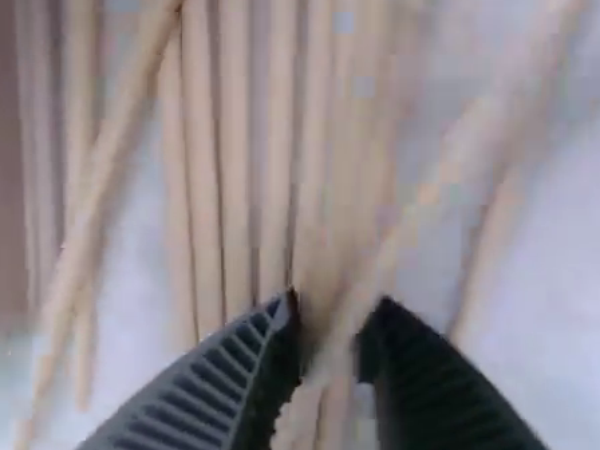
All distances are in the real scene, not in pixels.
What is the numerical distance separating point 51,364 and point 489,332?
118 mm

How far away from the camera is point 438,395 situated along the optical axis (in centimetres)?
9.9

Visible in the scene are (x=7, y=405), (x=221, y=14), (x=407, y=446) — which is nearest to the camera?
(x=407, y=446)

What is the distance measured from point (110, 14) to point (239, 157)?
44 mm

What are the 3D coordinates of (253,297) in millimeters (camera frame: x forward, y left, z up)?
(140, 11, -17)

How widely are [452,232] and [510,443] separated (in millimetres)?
51

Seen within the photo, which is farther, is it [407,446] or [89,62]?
[89,62]

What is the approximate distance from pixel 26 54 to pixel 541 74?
0.11 metres

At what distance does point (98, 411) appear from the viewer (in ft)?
0.57

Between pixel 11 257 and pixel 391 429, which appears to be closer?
pixel 391 429

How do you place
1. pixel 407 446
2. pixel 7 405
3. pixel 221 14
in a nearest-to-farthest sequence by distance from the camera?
pixel 407 446
pixel 221 14
pixel 7 405

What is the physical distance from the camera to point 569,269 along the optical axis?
0.404 feet

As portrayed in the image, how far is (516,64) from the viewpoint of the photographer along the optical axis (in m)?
0.12

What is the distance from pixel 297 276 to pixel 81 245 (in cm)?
5.9

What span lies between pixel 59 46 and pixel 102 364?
0.08 meters

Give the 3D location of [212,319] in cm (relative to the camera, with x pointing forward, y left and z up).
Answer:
(14.5, 2.1, -2.2)

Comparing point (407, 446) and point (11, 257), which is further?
point (11, 257)

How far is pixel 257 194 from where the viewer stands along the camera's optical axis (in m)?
0.13

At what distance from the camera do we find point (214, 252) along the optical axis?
0.14m

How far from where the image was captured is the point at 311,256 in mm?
132

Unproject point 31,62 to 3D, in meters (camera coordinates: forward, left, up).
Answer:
(0.141, 0.061, 0.037)

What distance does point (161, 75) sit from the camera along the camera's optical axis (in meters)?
0.13

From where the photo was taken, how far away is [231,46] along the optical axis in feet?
0.40
